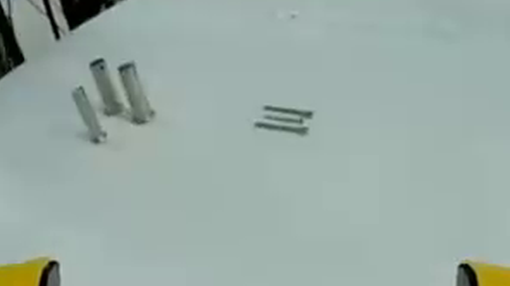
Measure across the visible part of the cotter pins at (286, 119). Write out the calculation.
Actual size ≈ 5.0 cm
Endpoints: (260, 116), (309, 123)
Apparent size = √((309 − 260)² + (123 − 116)²) = 49 px
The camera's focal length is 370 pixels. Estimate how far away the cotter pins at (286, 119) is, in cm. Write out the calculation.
Distance from the camera = focal length × actual size ÷ apparent size = 370 × 5.0 ÷ 49 = 37.8 cm
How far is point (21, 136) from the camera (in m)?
0.405
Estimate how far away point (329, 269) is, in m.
0.211
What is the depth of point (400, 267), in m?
0.199
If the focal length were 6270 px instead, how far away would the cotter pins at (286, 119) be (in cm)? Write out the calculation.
Distance from the camera = focal length × actual size ÷ apparent size = 6270 × 5.0 ÷ 49 = 639.8 cm
